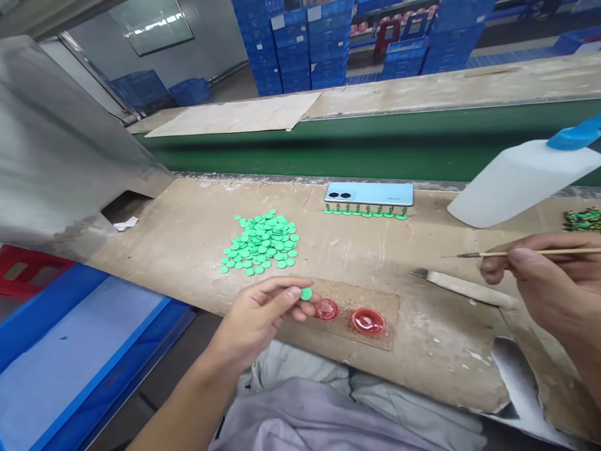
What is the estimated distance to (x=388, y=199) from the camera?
1.365 ft

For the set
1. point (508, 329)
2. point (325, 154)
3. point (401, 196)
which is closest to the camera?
point (508, 329)

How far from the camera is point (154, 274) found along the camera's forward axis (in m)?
0.37

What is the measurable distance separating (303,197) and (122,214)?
0.56 m

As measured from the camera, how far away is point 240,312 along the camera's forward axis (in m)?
0.20

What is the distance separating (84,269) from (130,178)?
1.649ft

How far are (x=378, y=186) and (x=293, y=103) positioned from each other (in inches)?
29.95

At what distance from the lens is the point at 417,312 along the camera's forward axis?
288 mm

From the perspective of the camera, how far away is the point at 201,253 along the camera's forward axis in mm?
389

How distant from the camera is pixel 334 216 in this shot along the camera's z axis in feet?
1.36

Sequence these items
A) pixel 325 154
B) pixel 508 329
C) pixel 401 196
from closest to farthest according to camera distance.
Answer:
1. pixel 508 329
2. pixel 401 196
3. pixel 325 154

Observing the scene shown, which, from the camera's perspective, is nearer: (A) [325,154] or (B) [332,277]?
(B) [332,277]

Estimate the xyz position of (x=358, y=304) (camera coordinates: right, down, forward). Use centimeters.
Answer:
(8.1, 15.1, 29.5)

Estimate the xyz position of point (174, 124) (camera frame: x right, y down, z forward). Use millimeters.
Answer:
(-664, -705, 953)

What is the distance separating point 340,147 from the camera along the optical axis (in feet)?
1.92

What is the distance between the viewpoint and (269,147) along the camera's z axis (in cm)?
64.0

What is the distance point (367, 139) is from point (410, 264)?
18.76 inches

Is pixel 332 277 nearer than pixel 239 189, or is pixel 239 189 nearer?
pixel 332 277

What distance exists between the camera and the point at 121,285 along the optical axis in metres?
0.58

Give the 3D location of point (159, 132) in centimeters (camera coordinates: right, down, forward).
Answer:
(-72.0, -62.7, 90.9)

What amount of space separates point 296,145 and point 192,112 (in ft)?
2.90

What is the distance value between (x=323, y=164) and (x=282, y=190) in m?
0.16

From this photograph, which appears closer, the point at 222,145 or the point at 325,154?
the point at 325,154
